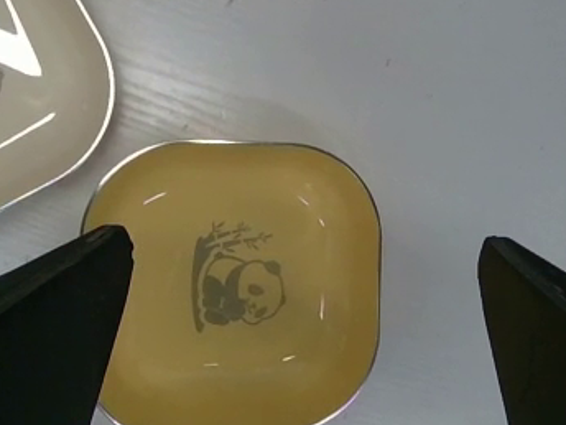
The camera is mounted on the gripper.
Looking at this photo, what's the depth of the point at 60,157?
approximately 31.1 centimeters
So how far is the yellow panda dish at 231,292 from the point at 397,132?
approximately 12.5 centimeters
How far does the point at 86,98 lie from the point of view of this shot?
approximately 31.1 centimeters
Estimate the camera's range to the point at 97,48.
approximately 29.3 centimeters
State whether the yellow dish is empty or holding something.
Empty
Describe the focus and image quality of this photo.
Slightly soft and low resolution
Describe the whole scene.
A yellow, rounded-square dish with a grey panda and bamboo design sits on a pale grey surface. Part of a beige-grey dish shows at the top left. Two dark gripper fingers reach in from the left and right edges.
